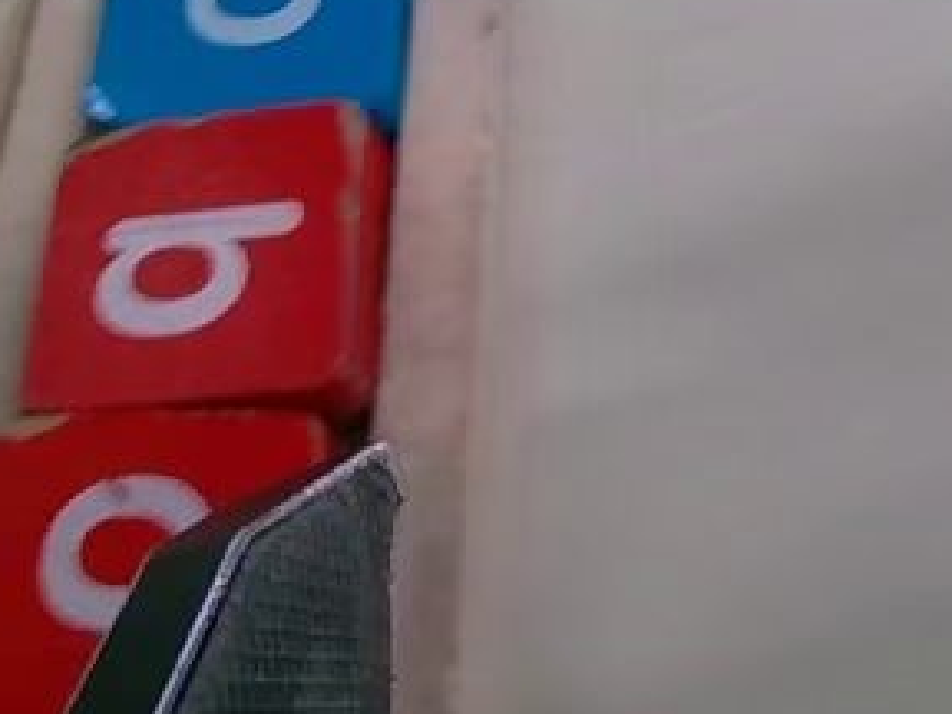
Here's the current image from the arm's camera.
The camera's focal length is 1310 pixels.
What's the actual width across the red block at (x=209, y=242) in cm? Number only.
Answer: 3.0
